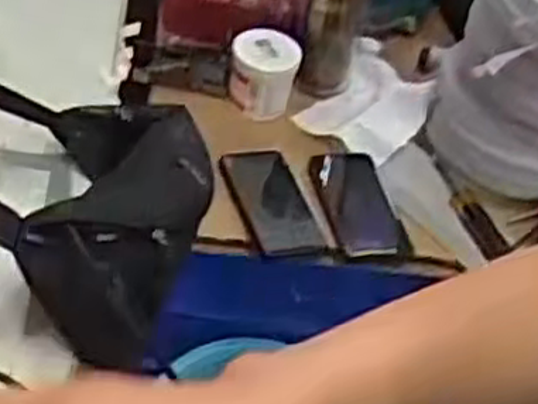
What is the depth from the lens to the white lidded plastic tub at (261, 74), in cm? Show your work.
Edges: (264, 28), (264, 120)
True span across the line of sight ≈ 11.2 cm
Apparent span = 120 - 28 = 92 px
Focal length ≈ 980 px
Depth = focal length × true span / apparent span = 980 × 11.2 / 92 = 119.3 cm
